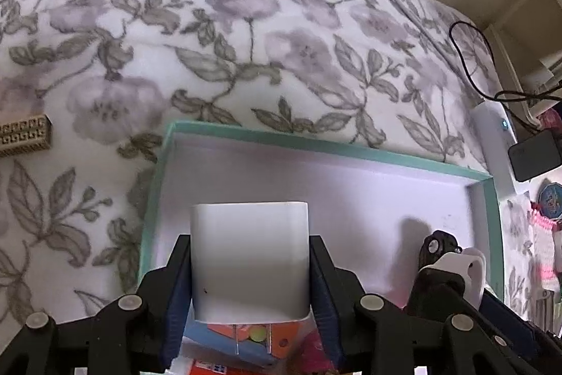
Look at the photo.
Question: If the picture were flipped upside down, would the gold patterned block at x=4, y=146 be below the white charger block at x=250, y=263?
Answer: yes

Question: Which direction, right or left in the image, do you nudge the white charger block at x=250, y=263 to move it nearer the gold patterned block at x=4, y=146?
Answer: left

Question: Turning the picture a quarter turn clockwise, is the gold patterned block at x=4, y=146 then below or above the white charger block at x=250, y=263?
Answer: above

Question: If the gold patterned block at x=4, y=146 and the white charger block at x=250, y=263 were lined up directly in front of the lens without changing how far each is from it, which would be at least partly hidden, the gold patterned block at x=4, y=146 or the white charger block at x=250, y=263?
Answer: the gold patterned block

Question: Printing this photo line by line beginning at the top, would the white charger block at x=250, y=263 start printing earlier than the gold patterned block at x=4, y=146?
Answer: no

